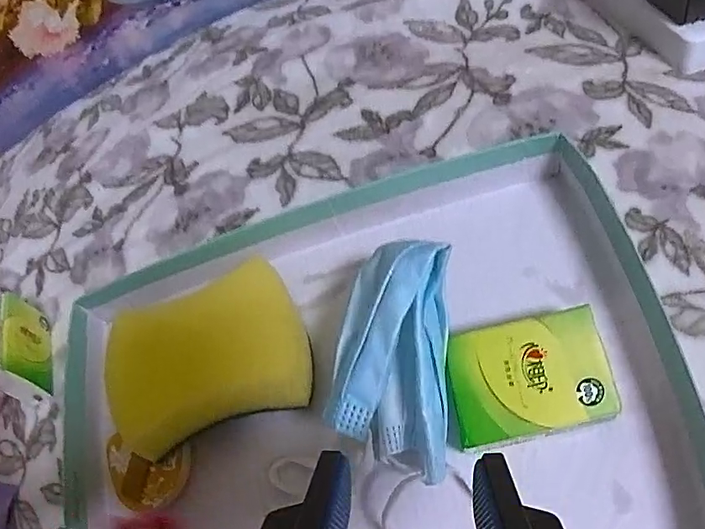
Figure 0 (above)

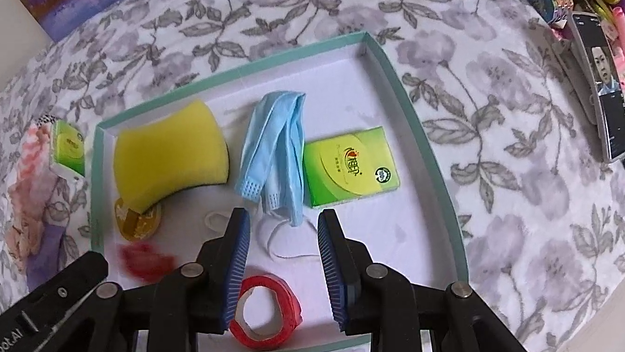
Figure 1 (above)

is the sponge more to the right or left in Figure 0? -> left
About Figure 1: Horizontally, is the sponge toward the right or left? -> left
